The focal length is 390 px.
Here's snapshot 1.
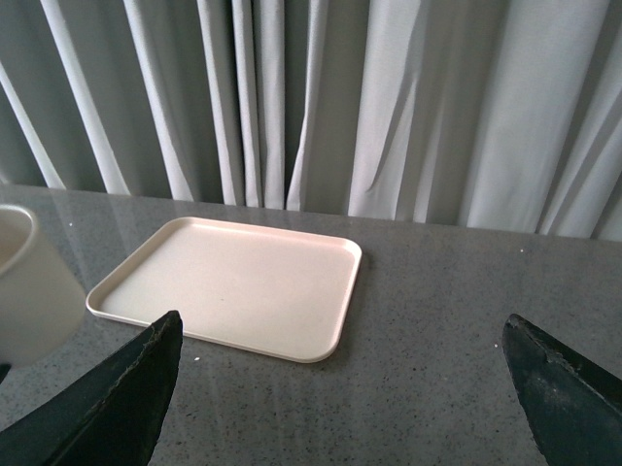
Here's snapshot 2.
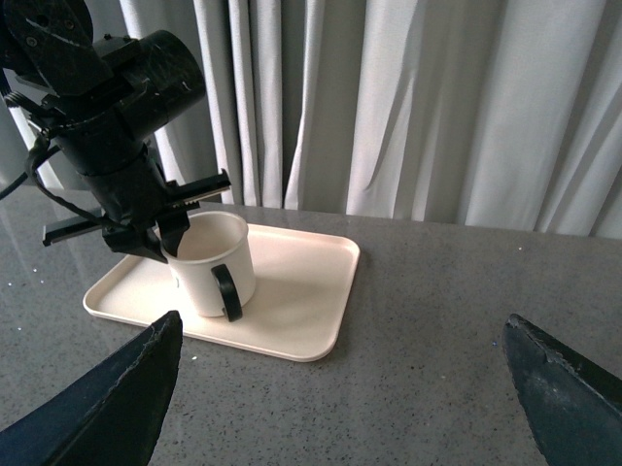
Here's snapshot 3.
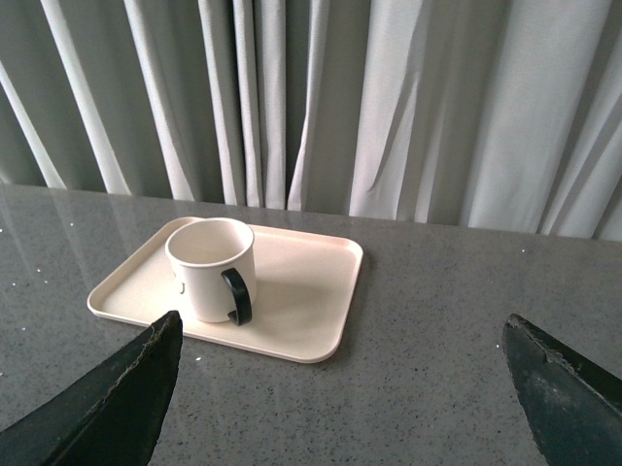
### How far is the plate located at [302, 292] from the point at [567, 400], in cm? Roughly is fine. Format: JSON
{"answer_cm": 41}

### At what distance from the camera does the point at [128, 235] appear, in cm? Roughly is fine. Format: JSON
{"answer_cm": 60}

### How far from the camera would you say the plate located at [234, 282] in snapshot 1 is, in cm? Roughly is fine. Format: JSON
{"answer_cm": 50}

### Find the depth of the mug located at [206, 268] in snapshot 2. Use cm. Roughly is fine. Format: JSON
{"answer_cm": 38}

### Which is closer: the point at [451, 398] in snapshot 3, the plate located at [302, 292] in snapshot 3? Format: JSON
{"answer": "point at [451, 398] in snapshot 3"}

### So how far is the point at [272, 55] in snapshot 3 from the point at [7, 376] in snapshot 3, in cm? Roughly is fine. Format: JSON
{"answer_cm": 48}

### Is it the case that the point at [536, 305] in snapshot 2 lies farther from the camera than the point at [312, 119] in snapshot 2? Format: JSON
{"answer": false}

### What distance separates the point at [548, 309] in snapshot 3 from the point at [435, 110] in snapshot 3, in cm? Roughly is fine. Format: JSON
{"answer_cm": 29}

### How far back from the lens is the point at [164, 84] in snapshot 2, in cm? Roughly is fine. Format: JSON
{"answer_cm": 27}

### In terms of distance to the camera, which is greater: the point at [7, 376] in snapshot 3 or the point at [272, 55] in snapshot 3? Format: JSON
{"answer": "point at [272, 55] in snapshot 3"}

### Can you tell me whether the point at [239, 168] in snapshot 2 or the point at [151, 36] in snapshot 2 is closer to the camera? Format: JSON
{"answer": "point at [151, 36] in snapshot 2"}

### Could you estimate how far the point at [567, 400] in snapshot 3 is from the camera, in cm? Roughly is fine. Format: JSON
{"answer_cm": 8}

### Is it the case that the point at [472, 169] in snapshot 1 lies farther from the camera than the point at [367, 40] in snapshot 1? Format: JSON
{"answer": true}

